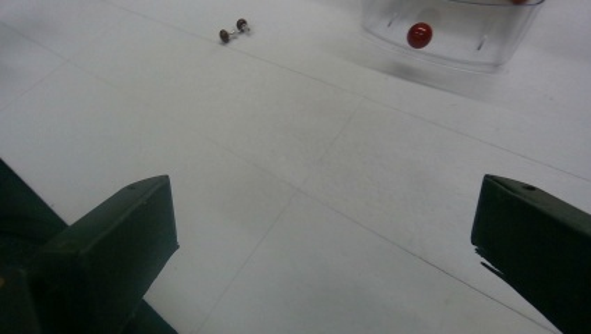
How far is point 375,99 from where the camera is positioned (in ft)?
0.764

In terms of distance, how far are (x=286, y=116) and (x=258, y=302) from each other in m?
0.135

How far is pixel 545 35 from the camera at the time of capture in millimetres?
242

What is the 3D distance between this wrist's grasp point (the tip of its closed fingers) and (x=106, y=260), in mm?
71

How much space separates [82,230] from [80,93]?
0.968 feet

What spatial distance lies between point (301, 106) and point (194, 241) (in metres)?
0.127

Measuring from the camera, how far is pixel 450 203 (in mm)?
184

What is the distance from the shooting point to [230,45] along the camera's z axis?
29.4 cm

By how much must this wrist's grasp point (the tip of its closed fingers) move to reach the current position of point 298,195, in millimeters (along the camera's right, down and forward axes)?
(-6, 13, 90)

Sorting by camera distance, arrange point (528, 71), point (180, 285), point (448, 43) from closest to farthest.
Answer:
1. point (180, 285)
2. point (528, 71)
3. point (448, 43)

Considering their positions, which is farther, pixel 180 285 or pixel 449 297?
pixel 180 285

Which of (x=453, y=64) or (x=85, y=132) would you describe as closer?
(x=453, y=64)

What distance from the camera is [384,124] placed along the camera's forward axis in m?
0.220

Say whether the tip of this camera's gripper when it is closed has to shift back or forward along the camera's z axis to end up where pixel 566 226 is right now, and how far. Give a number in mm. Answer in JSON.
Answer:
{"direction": "back", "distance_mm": 47}

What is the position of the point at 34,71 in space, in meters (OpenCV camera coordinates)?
(-0.278, -0.101, 0.320)

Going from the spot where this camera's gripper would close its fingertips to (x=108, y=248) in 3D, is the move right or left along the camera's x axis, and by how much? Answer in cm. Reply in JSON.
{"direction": "left", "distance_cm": 4.6}

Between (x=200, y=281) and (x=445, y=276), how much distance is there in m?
0.141

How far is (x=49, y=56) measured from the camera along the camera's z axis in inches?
13.05

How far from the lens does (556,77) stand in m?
0.220

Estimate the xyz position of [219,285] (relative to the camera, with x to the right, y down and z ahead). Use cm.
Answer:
(-4.5, 7.1, 18.0)

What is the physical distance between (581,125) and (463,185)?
9.2 cm

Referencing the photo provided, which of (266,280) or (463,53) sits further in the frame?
(463,53)

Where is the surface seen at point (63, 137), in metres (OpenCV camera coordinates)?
(-0.204, -0.026, 0.265)

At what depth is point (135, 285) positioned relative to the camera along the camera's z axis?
0.231 feet

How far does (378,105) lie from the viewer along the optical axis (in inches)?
9.05

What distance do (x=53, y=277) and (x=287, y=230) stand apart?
0.145m

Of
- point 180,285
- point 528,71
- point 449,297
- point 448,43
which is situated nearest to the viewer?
point 449,297
